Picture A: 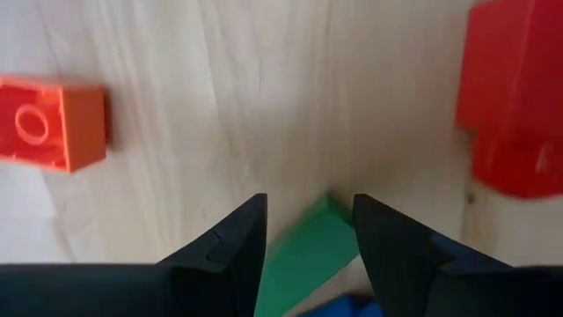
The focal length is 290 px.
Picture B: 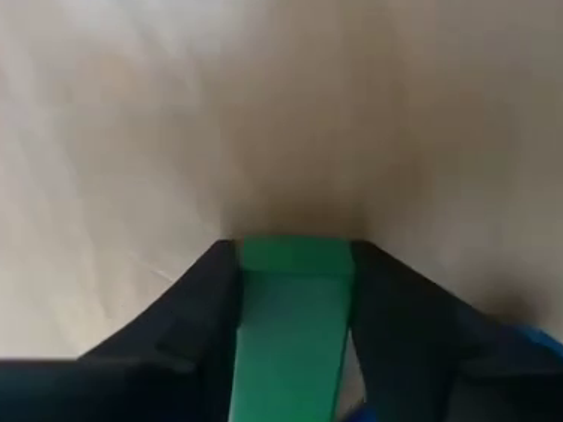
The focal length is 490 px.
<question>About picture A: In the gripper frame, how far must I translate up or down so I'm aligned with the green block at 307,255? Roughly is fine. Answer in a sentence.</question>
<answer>Jog 2 cm down.</answer>
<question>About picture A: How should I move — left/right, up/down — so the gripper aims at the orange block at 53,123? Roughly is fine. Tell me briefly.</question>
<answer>Roughly 9 cm left and 3 cm up.</answer>
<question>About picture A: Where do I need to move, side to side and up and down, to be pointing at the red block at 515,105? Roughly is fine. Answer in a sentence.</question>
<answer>Jog 5 cm right and 4 cm up.</answer>
